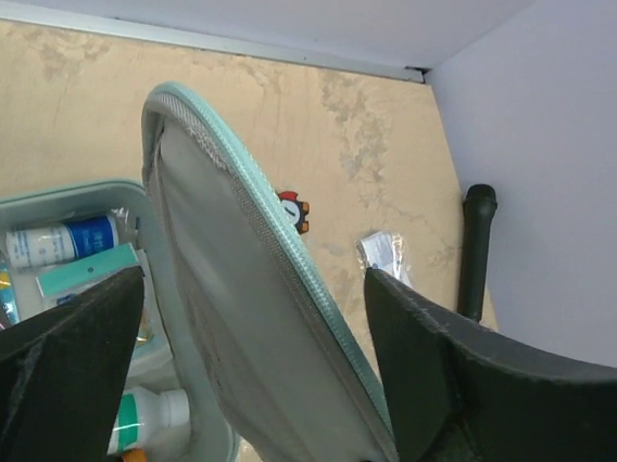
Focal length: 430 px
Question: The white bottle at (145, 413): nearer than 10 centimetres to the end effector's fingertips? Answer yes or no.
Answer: No

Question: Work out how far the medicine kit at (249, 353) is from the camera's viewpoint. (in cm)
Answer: About 18.3 centimetres

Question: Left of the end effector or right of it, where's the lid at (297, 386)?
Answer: Right

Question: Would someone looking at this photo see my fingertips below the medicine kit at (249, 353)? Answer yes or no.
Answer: No

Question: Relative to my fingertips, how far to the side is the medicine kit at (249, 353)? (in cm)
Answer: Left: 0.4 centimetres

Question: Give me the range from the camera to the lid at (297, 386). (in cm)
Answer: About 16.1 centimetres

